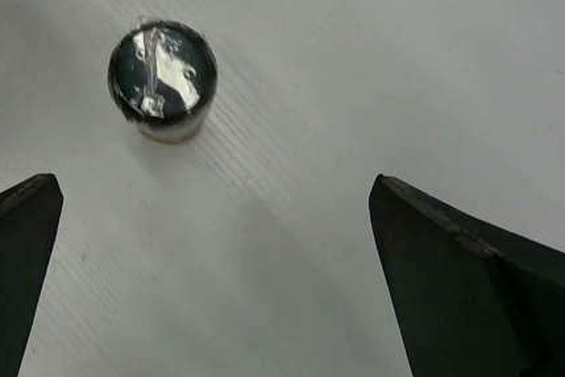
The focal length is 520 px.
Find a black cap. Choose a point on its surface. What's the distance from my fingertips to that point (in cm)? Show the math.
Where the fingertips would meet: pixel (211, 185), depth ≈ 14.9 cm
Black cap: pixel (161, 69), depth ≈ 19.0 cm
Ahead = object depth - fingertip depth = 19.0 - 14.9 = 4.1 cm
Right of the fingertips ≈ -1.8 cm
Down from the fingertips ≈ -3.7 cm
Total distance = √(ahead² + right² + down²) = √(4.1² + (-1.8)² + (-3.7)²) = 5.8 cm
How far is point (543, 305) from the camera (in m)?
0.069
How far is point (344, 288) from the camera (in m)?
0.284
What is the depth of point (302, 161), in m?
0.293
